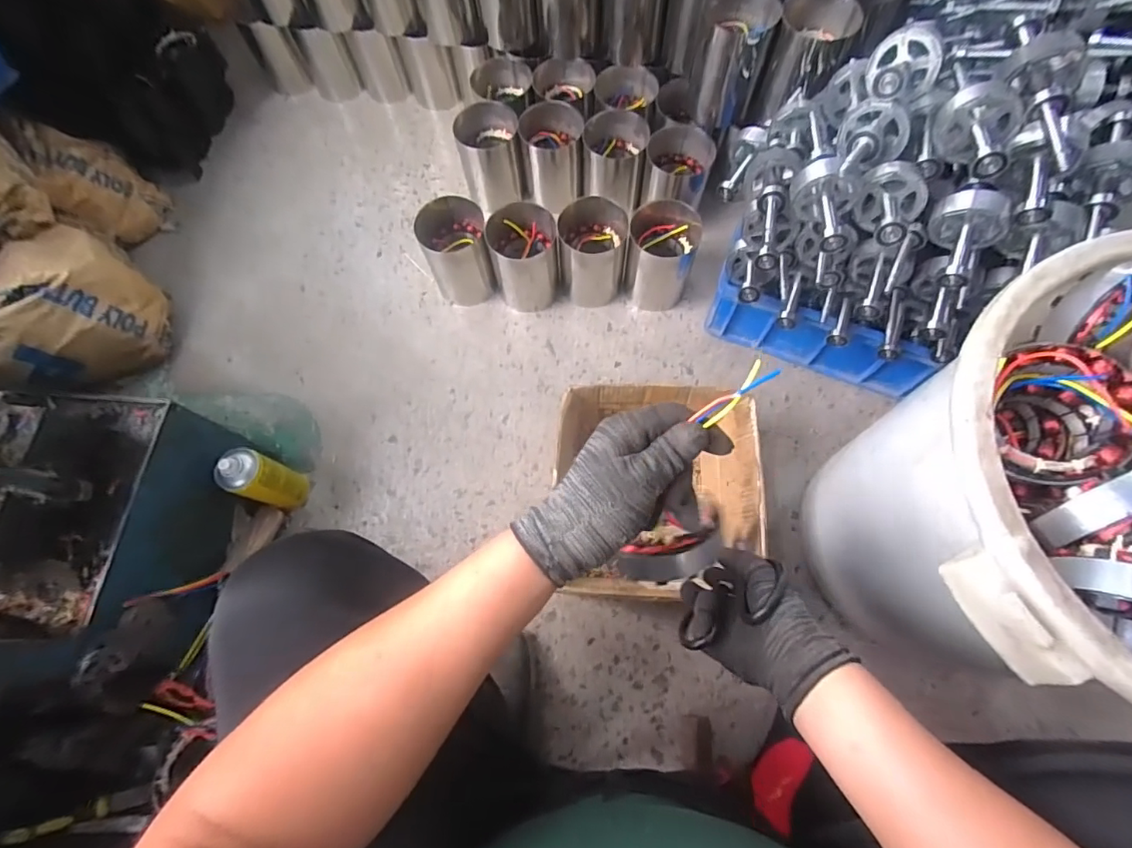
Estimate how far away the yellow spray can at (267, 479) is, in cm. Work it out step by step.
Edge pixels: (215, 463), (309, 494)
Physical size ≈ 15.3 cm
Apparent size = √((309 − 215)² + (494 − 463)²) = 99 px
Focal length ≈ 510 px
Distance from the camera = focal length × physical size / apparent size = 510 × 15.3 / 99 = 78.8 cm
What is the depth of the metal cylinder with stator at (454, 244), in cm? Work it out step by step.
Edge pixels: (444, 196), (462, 306)
Physical size ≈ 20.8 cm
Apparent size = √((462 − 444)² + (306 − 196)²) = 111 px
Distance from the camera = focal length × physical size / apparent size = 510 × 20.8 / 111 = 95.6 cm
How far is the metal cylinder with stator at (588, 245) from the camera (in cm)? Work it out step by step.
Edge pixels: (592, 196), (592, 307)
Physical size ≈ 20.5 cm
Apparent size = 307 − 196 = 111 px
Distance from the camera = focal length × physical size / apparent size = 510 × 20.5 / 111 = 94.2 cm
